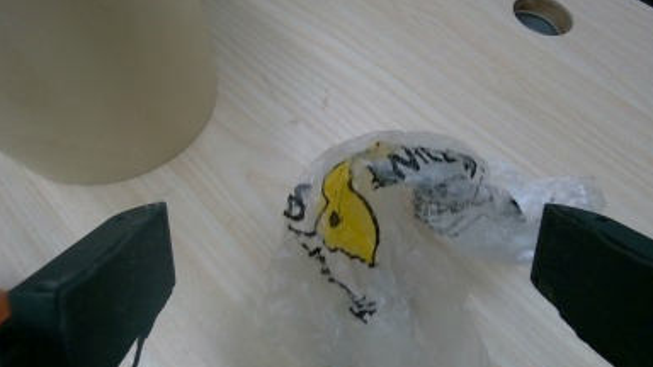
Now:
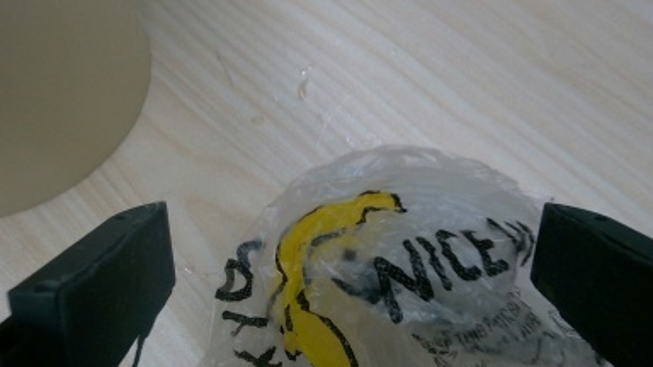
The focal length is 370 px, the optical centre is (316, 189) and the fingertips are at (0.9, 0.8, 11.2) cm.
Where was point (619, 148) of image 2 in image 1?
[546, 146]
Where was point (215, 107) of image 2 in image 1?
[263, 113]
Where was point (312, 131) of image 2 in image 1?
[331, 130]
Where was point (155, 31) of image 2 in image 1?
[220, 62]
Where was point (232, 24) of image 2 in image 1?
[274, 59]
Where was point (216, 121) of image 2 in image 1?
[265, 122]
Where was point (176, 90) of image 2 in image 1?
[235, 101]
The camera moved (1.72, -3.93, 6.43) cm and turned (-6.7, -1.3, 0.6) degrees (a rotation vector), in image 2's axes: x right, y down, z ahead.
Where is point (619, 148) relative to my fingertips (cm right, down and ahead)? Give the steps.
Same point in image 1: (546, 146)
Lens distortion: small
Corrected for the turn = (546, 146) rotated by (6.7, 1.3, -0.6) degrees = (562, 98)
Parallax in x = 562 - 619 = -57 px
Pixels from centre = 562 - 316 = 246 px
Depth = (focal length × move right - pixels from centre × move ahead) / parallax = (370 × 1.72 - 246 × 6.43) / (-57) = (636.4 - 1581.78) / (-57) = -945.38 / (-57) = 16.6 cm
Right of the camera ≈ 13.8 cm
Down from the camera ≈ -1.9 cm
Offset = (right, down, depth) - fingertips = (13.8, -1.9, 16.6) - (0.9, 0.8, 11.2) = (12.9, -2.7, 5.4) cm
If I closed now, would that point be between the fingertips? no
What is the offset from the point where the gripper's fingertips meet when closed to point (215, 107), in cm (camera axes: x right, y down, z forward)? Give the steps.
Same point in image 1: (263, 113)
Lens distortion: small
Corrected for the turn = (263, 113) rotated by (6.7, 1.3, -0.6) degrees = (269, 67)
Parallax in x = 269 - 215 = 54 px
Pixels from centre = 269 - 316 = -47 px
Depth = (focal length × move right - pixels from centre × move ahead) / parallax = (370 × 1.72 - (-47) × 6.43) / 54 = (636.4 - (-302.21)) / 54 = 938.61 / 54 = 17.4 cm
Right of the camera = (x - centre x) × depth / focal length = (215 - 316) × 17.4 / 370 = -4.7 cm
Down from the camera = (y - centre y) × depth / focal length = (107 - 189) × 17.4 / 370 = -3.9 cm
Offset = (right, down, depth) - fingertips = (-4.7, -3.9, 17.4) - (0.9, 0.8, 11.2) = (-5.6, -4.7, 6.2) cm
If I closed now, would that point be between the fingertips? no
